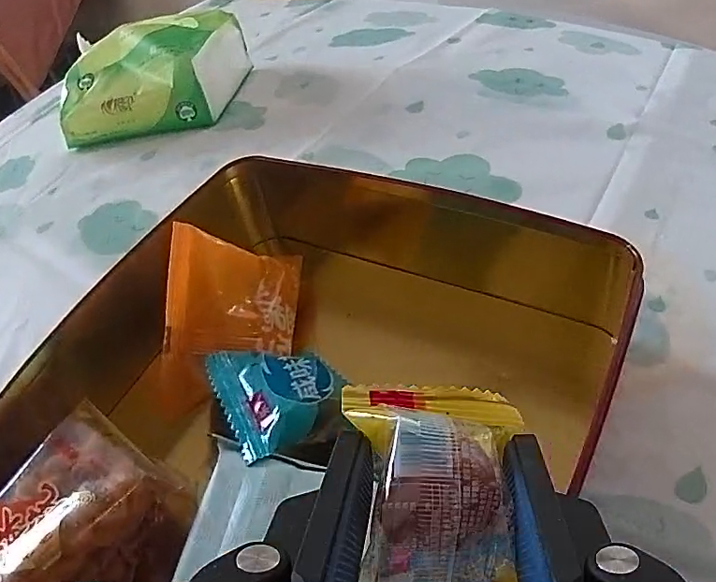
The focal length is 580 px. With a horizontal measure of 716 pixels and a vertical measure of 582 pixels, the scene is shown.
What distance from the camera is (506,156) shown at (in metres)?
0.299

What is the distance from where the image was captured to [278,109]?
1.243 feet

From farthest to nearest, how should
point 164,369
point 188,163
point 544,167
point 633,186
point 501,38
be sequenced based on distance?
point 501,38 > point 188,163 > point 544,167 > point 633,186 > point 164,369

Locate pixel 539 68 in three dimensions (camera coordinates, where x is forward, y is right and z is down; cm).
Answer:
(37.1, 12.4, -15.8)

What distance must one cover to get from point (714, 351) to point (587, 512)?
0.472 ft

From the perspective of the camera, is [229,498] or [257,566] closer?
[257,566]

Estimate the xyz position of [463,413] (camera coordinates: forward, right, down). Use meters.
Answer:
(0.122, 0.023, 0.027)

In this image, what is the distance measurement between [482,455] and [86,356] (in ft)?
0.529

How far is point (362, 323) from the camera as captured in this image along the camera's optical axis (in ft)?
0.761

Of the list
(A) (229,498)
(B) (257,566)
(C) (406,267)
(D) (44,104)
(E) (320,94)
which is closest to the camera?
(B) (257,566)

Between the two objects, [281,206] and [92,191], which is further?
[92,191]

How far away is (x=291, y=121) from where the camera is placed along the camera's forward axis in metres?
0.365

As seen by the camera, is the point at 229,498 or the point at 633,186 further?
the point at 633,186

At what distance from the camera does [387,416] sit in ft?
0.374

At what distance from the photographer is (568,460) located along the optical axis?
175 millimetres

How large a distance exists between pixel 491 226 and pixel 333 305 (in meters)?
0.076

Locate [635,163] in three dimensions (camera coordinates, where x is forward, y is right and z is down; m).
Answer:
(0.279, 0.147, -0.070)

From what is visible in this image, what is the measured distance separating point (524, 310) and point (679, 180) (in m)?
0.129

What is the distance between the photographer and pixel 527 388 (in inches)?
7.78

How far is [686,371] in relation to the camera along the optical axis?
18.8cm

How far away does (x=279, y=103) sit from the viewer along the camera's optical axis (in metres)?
0.387

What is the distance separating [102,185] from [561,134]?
0.957ft

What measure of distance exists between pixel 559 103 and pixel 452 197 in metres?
0.179
